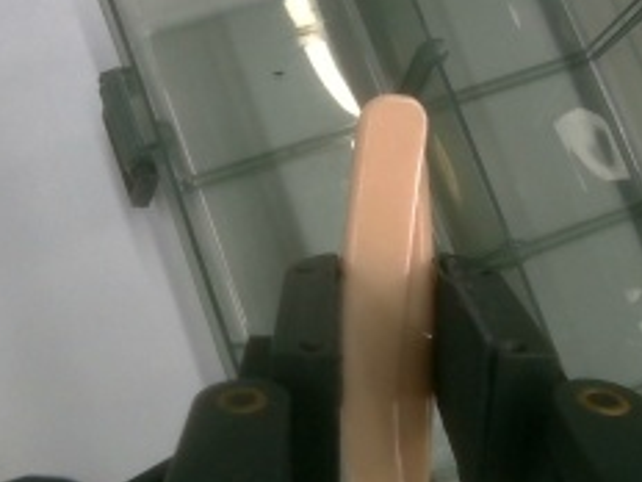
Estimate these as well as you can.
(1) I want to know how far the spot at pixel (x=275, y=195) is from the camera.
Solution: 16.8 cm
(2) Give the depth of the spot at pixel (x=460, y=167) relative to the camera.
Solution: 14.1 cm
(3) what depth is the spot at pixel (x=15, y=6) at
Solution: 17.3 cm
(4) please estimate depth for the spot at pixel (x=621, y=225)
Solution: 17.2 cm
